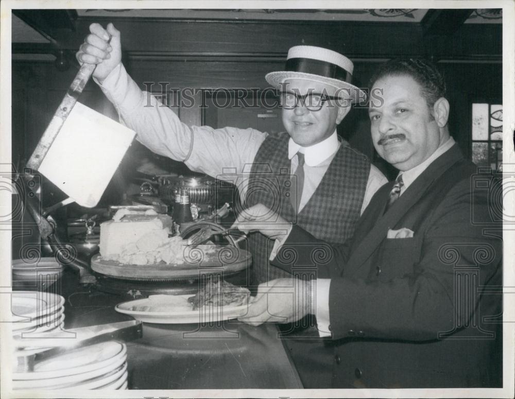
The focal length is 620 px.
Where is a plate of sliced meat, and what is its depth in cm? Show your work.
Position in the image: (191, 305)
Opposite edges: (117, 310), (250, 300)
Size in the image = √((250 - 117)² + (310 - 300)²) = 133 px
Physical size ≈ 25.9 cm
Distance = focal length · physical size / size in the image = 620 · 25.9 / 133 = 120.7 cm
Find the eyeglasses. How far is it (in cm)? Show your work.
Position in the image: (306, 100)
Opposite edges: (279, 100), (337, 99)
Size in the image = √((337 - 279)² + (100 - 99)²) = 58 px
Physical size ≈ 14.8 cm
Distance = focal length · physical size / size in the image = 620 · 14.8 / 58 = 158.2 cm
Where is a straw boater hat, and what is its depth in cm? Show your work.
Position in the image: (318, 69)
Opposite edges: (268, 73), (365, 94)
Size in the image = √((365 - 268)² + (94 - 73)²) = 99 px
Physical size ≈ 25.7 cm
Distance = focal length · physical size / size in the image = 620 · 25.7 / 99 = 160.9 cm
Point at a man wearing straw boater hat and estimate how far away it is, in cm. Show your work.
Position in the image: (272, 160)
Opposite edges: (92, 23), (355, 224)
Size in the image = √((355 - 92)² + (224 - 23)²) = 331 px
Physical size ≈ 86.5 cm
Distance = focal length · physical size / size in the image = 620 · 86.5 / 331 = 162.0 cm
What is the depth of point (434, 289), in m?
1.156
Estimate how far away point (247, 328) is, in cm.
117.2
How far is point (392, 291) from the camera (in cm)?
117.3
